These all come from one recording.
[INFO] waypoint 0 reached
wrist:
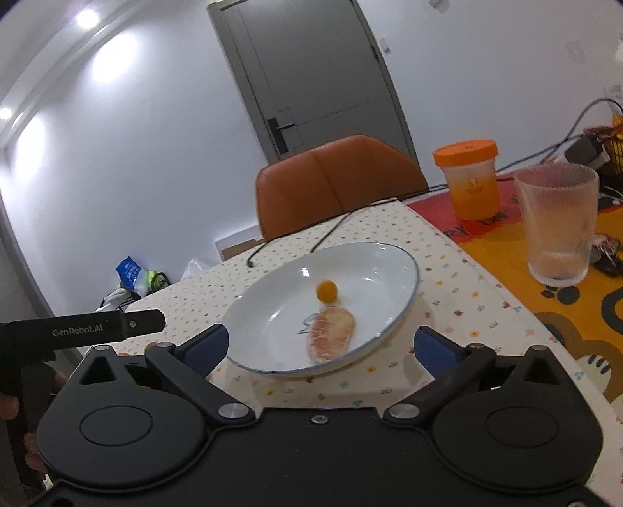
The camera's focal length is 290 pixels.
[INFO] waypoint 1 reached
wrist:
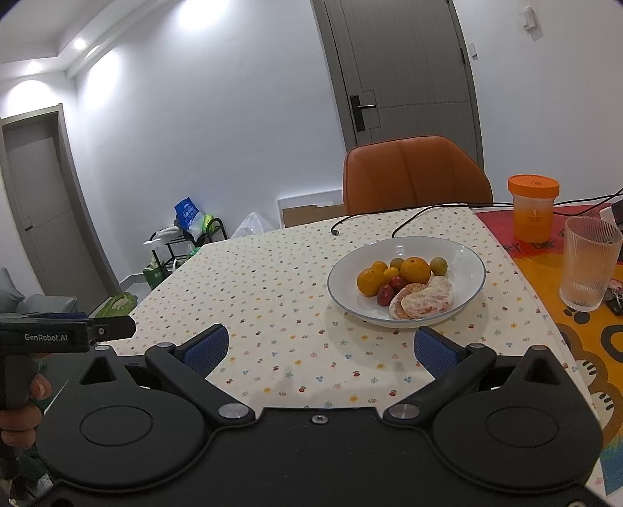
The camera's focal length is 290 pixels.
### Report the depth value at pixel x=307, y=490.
around 3.6 centimetres

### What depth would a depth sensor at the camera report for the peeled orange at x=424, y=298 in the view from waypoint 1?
around 31.8 centimetres

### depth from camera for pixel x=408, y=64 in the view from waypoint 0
around 119.4 centimetres

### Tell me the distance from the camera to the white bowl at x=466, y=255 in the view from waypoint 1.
around 36.9 centimetres

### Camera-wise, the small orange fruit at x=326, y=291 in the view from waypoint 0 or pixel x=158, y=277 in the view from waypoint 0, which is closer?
the small orange fruit at x=326, y=291 in the view from waypoint 0

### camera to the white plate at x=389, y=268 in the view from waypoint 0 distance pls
around 30.0 centimetres

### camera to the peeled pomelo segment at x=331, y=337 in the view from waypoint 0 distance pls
around 24.3 centimetres

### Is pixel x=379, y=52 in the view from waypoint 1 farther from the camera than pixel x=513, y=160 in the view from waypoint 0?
yes

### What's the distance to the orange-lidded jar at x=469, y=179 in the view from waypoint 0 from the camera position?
around 35.7 centimetres

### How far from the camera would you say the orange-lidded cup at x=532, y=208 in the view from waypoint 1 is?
around 39.2 centimetres

